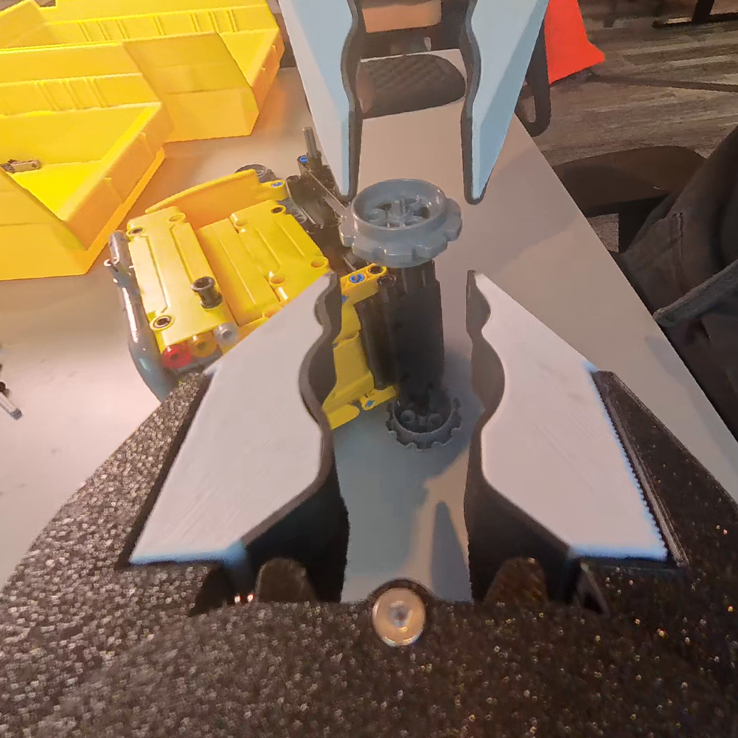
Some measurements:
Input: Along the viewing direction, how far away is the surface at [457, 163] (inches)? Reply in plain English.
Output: Roughly 16 inches.
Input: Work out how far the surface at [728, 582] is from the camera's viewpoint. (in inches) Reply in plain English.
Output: 2 inches or so.
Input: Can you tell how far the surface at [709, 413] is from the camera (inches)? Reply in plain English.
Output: About 9 inches from the camera.
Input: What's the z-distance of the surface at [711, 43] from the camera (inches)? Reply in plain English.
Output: 85 inches from the camera.
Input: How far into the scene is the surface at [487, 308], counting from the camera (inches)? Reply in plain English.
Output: Roughly 4 inches from the viewpoint.
